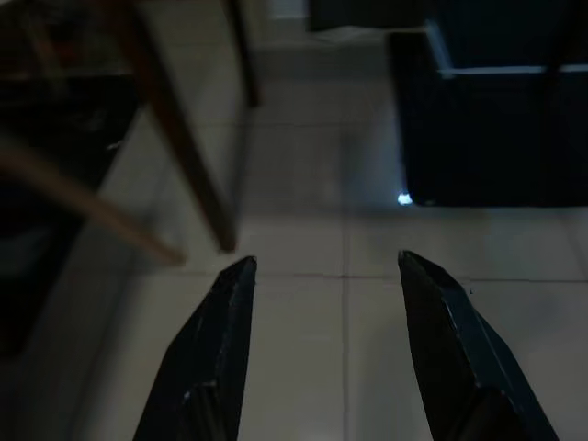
What's the depth to pixel x=322, y=192 (centimeters)?
=> 102.8 centimetres.
Tell me how far into the scene pixel x=176, y=345 sits, measured from the camera. (in centimeters)
=> 7.6 centimetres.
What's the depth to pixel x=207, y=323 (centimeters)?
=> 7.8 centimetres.
Depth to pixel x=151, y=308, please. (in centimeters)
=> 87.5 centimetres.
Identify the one closer to the camera: pixel x=201, y=413 or pixel x=172, y=267.
=> Pixel x=201, y=413.
What's the 3D distance pixel x=201, y=413 to pixel x=151, y=308 (centimeters)?
=> 89.0 centimetres.
From where this photo was taken, how far away is pixel x=372, y=277 (centimeters)?
=> 87.7 centimetres.
